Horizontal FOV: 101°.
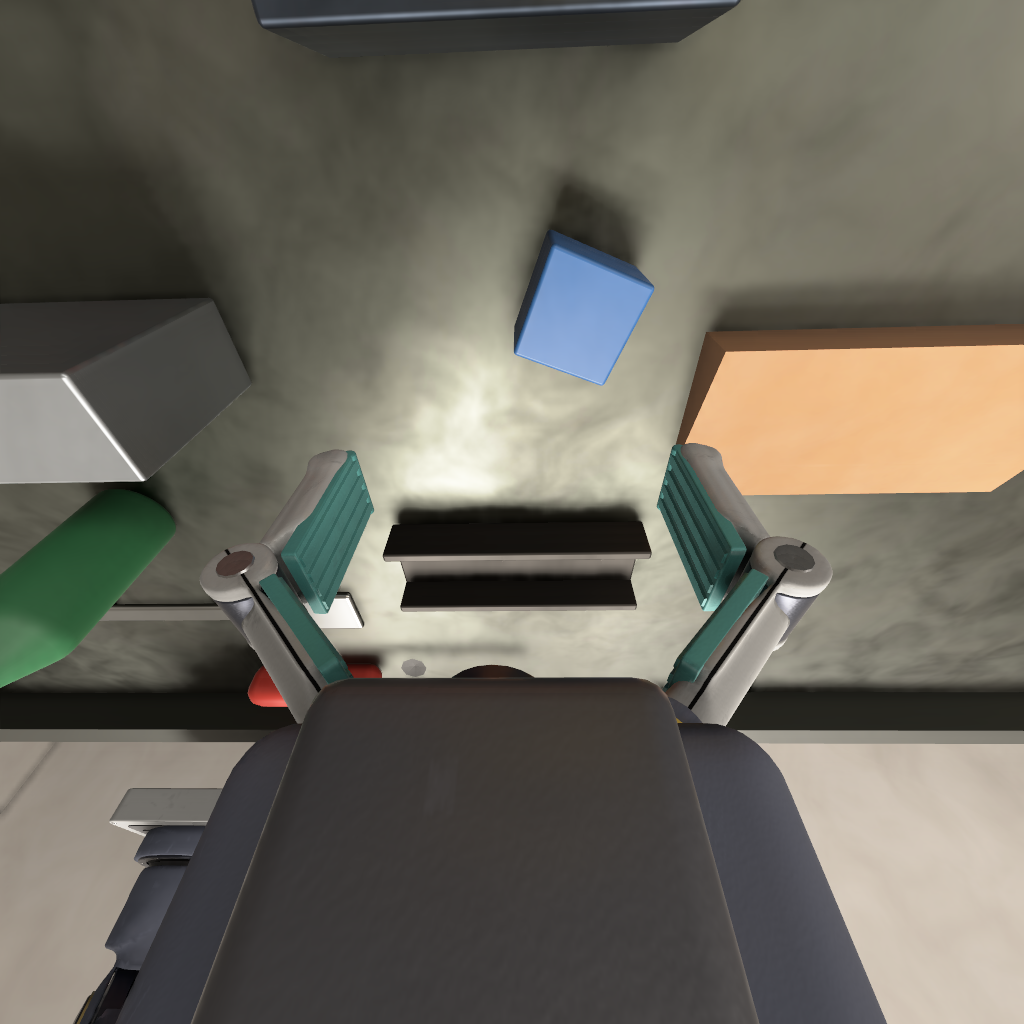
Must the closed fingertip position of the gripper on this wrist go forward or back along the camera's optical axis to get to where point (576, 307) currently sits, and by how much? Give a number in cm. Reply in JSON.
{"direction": "forward", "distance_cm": 5.4}

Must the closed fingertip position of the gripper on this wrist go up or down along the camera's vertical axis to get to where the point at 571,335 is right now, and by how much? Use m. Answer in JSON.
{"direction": "up", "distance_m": 0.072}

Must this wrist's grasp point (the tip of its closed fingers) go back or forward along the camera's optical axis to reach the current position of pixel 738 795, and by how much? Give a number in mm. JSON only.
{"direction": "back", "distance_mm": 89}

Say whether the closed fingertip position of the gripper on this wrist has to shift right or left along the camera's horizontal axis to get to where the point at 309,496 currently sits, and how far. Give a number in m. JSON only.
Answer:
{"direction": "left", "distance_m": 0.054}

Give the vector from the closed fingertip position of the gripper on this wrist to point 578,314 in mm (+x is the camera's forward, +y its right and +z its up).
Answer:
(56, 30, 79)

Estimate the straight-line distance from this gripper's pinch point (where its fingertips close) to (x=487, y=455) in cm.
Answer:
15.9

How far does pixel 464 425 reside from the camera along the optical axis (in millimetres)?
276

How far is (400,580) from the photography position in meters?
0.384

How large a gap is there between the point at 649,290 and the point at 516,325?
69 mm

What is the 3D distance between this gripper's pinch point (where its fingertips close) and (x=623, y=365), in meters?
0.151

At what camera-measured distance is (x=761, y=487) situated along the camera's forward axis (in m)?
0.305

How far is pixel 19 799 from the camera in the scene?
2.309 m

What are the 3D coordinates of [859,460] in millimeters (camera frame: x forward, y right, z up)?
(280, 233, 35)

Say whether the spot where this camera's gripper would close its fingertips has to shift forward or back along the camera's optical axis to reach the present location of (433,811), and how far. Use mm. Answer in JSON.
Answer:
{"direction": "back", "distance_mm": 107}

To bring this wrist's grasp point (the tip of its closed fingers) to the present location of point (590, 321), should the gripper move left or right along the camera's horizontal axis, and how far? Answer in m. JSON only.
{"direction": "right", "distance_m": 0.036}

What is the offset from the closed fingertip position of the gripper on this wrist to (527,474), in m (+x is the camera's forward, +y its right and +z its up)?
(0.166, 0.011, 0.016)

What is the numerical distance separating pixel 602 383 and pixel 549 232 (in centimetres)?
7.4

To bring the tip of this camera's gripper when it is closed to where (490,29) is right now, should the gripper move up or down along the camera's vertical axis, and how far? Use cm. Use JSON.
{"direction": "up", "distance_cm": 14.2}

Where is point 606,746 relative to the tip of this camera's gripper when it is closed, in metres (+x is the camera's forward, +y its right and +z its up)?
(-0.104, 0.007, -0.029)

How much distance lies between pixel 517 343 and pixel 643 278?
6.3cm
